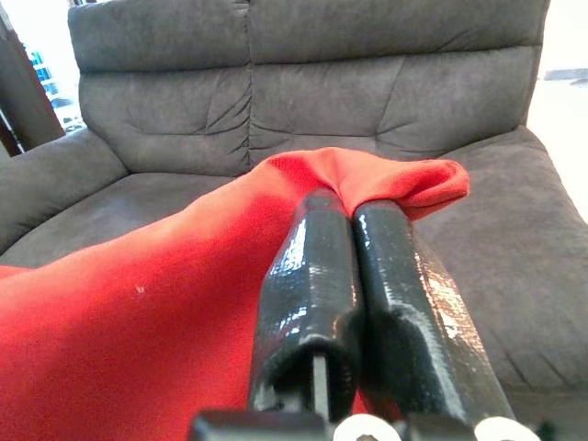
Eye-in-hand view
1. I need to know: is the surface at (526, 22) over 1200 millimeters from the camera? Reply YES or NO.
NO
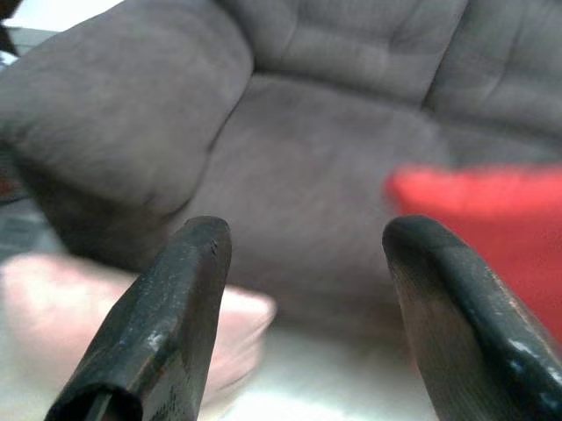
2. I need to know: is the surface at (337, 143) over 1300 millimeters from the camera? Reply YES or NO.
NO
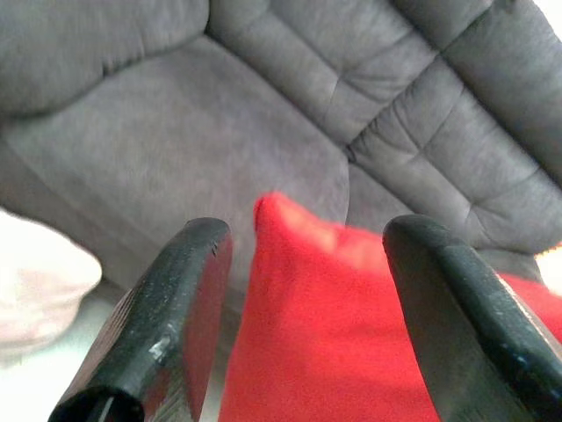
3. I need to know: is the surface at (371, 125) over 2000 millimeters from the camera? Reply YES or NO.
NO
